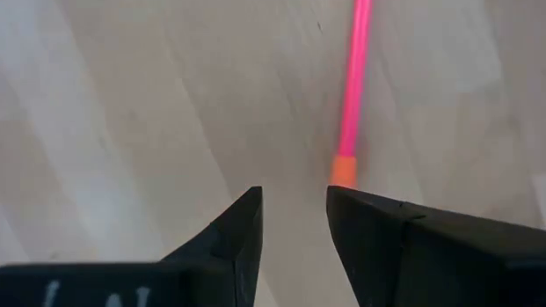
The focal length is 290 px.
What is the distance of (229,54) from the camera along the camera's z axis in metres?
0.144

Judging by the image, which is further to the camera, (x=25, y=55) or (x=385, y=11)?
(x=25, y=55)

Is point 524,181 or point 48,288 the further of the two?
point 524,181

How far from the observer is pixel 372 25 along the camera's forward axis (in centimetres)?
13.0

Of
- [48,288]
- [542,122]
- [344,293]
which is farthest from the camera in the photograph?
[344,293]

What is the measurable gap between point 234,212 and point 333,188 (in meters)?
0.041

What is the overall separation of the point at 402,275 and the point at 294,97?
10.0 centimetres

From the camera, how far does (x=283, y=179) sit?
15.2 cm

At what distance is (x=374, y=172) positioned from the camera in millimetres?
144

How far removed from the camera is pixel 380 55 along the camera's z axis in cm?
13.2

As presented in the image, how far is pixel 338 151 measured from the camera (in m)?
0.144

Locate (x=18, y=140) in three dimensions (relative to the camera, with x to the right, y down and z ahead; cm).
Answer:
(-15.9, -0.8, 17.5)

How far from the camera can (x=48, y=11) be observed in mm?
155

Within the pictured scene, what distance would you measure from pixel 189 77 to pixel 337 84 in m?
0.077

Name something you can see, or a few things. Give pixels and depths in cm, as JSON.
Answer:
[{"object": "thin pink pencil", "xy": [353, 91], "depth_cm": 13.6}]

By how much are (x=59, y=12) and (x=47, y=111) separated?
0.057 m

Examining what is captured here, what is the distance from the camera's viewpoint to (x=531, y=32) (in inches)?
4.76

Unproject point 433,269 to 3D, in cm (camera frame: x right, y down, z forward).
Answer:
(2.9, 2.1, 5.1)
